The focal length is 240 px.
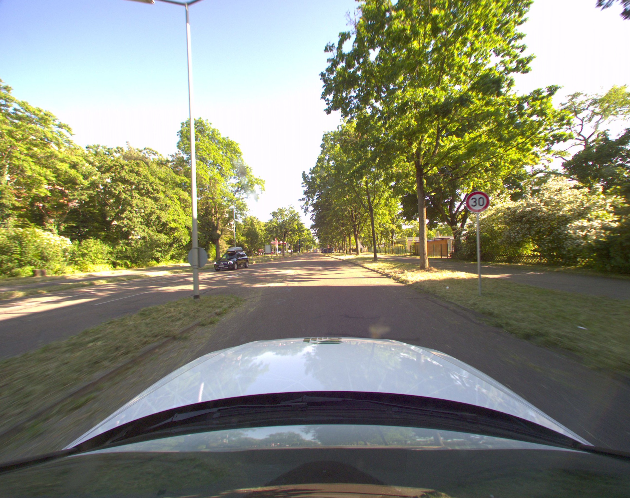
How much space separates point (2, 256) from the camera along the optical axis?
1702cm

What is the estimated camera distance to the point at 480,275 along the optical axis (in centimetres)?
972

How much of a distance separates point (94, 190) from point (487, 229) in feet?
129

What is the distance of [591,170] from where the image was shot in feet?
76.4

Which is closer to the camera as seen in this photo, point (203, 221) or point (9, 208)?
point (9, 208)

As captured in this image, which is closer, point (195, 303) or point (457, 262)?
point (195, 303)

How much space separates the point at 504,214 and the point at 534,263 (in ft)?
10.9

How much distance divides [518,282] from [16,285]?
24.4 m

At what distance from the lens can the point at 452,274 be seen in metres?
10.3

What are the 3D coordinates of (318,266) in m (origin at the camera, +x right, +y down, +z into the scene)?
(-0.09, 1.67, 21.08)

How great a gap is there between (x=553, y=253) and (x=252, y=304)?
15.5 meters

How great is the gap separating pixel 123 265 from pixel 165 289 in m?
19.4

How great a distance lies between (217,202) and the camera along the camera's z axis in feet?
123

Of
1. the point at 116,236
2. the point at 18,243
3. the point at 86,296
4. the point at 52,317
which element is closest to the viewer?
the point at 52,317

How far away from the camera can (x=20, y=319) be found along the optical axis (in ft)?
20.3

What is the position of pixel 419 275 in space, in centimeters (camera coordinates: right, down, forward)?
(457, 125, 1079)

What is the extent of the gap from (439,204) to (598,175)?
1232cm

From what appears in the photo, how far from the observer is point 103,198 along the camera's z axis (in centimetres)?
2920

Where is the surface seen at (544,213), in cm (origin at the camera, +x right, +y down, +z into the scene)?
(1167, -175, 1221)

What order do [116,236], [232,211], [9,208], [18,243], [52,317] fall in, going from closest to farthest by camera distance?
[52,317] → [18,243] → [9,208] → [116,236] → [232,211]

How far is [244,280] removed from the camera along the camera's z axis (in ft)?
40.2

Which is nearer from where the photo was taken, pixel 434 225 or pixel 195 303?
pixel 195 303

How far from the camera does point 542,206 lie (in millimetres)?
12012
